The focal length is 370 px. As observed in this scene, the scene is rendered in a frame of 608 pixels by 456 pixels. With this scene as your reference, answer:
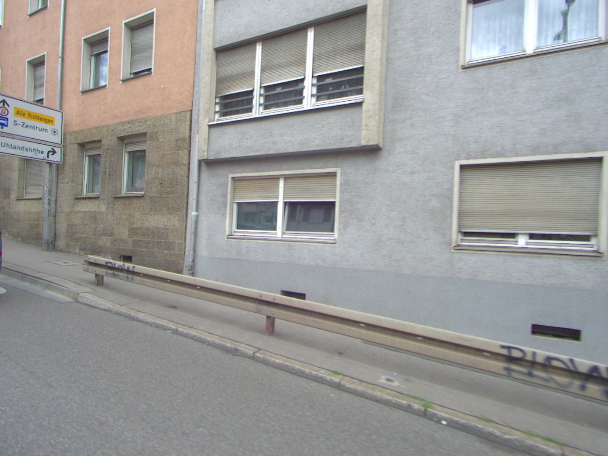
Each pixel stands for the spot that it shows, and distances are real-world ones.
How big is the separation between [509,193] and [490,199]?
25 centimetres

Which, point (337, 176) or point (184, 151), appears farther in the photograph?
point (184, 151)

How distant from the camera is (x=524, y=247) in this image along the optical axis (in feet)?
18.4

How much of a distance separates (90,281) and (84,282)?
0.23m

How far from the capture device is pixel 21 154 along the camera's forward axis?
9.97 metres

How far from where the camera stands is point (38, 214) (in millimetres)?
11670

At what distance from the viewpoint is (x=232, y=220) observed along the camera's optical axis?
8069mm

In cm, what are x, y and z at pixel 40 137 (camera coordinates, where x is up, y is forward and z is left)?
(249, 1036, 754)

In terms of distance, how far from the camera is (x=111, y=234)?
387 inches

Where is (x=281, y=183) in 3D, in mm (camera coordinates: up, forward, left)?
(866, 7562, 469)

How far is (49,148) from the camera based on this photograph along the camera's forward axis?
10550mm

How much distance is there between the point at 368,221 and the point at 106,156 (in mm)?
7578

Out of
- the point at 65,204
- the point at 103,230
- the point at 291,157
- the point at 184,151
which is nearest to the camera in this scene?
the point at 291,157

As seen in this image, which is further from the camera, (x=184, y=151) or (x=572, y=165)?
(x=184, y=151)

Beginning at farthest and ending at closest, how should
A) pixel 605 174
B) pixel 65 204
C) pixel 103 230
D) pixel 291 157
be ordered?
pixel 65 204 > pixel 103 230 > pixel 291 157 > pixel 605 174

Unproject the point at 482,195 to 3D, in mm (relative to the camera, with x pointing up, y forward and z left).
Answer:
(472, 5860, -2685)

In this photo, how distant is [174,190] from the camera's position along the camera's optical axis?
8.74m

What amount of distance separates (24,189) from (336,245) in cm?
1182

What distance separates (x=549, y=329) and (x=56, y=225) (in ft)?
40.8

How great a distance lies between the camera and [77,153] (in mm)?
10758

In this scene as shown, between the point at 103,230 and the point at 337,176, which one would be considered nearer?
the point at 337,176

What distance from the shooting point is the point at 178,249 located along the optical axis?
8.63 metres

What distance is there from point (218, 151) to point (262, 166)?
1.07 metres
